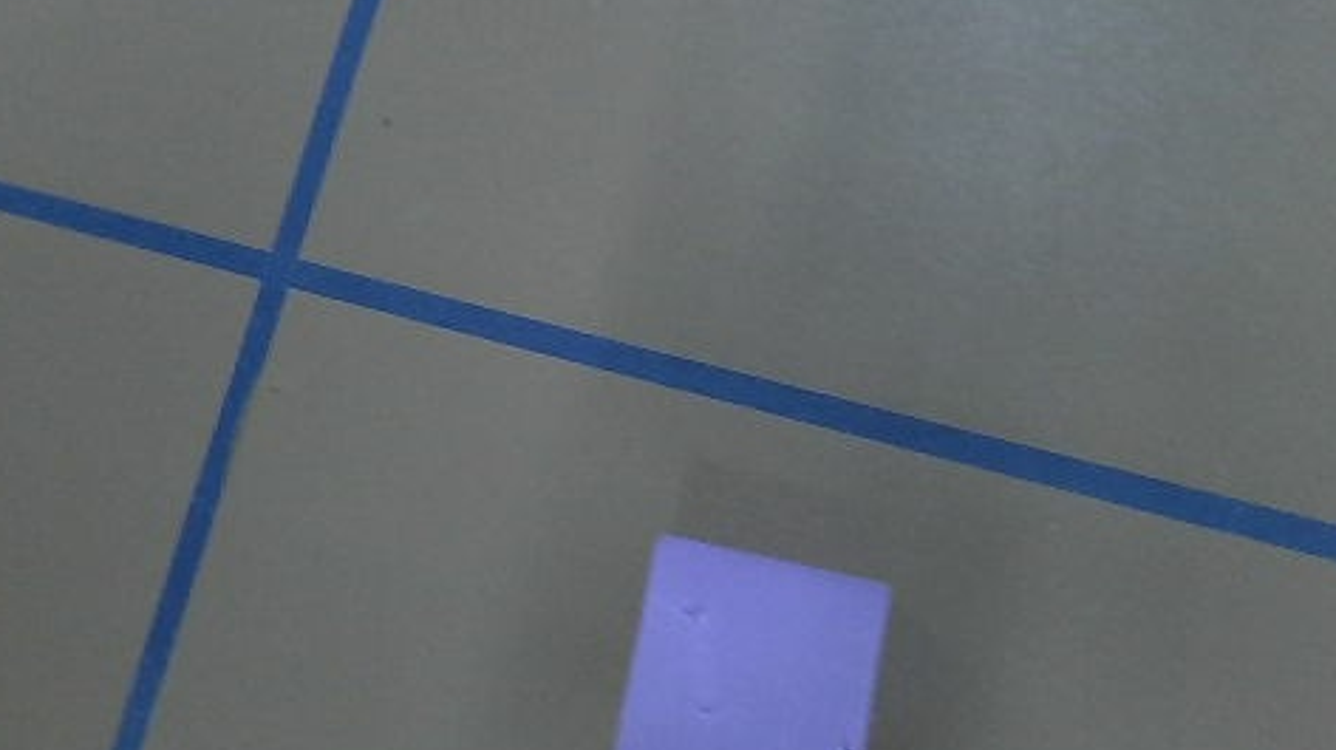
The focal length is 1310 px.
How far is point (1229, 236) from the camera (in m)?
0.391
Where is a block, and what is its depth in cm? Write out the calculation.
Pixel: (759, 649)
Edges: (634, 654), (869, 706)
Span in the image = √((869 − 634)² + (706 − 654)²) = 241 px
Real span ≈ 6.1 cm
Distance from the camera = focal length × real span / span in the image = 1310 × 6.1 / 241 = 33.2 cm
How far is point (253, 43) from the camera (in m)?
0.451
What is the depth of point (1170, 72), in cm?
40.2
